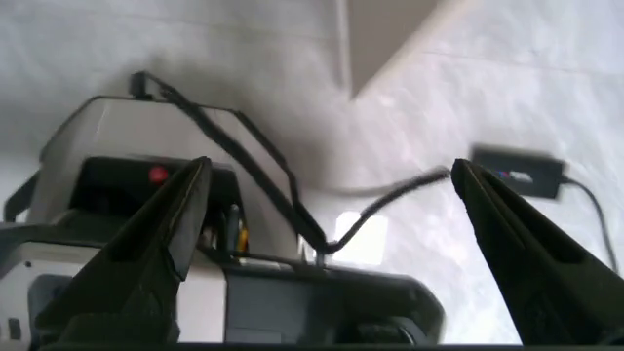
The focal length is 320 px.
Q: Estimate depth: the spot at pixel (340, 119). Report lengths in m. Reply in plain English.
A: That's 0.762 m.
Q: Determine the distance from the spot at pixel (202, 125) to the spot at pixel (436, 179). Report lengths in m. Reply in plain English.
A: About 0.553 m.
Q: Which is farther from the spot the photo was taken from, the spot at pixel (132, 142) or the spot at pixel (407, 259)? Reply in plain English.
A: That's the spot at pixel (407, 259).
